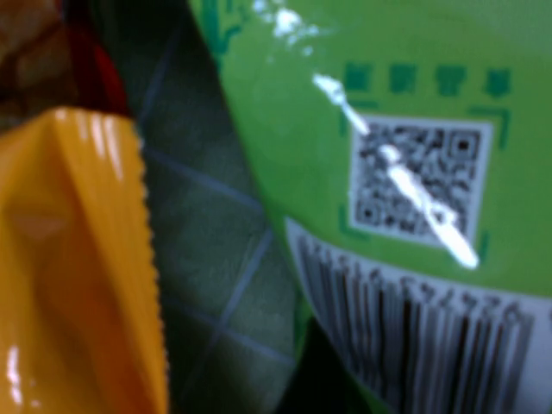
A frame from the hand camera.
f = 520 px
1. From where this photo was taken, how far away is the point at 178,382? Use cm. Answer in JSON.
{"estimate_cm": 16.6}
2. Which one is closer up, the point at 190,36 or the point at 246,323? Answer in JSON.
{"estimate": "point at 190,36"}
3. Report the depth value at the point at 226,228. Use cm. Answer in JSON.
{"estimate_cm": 15.2}
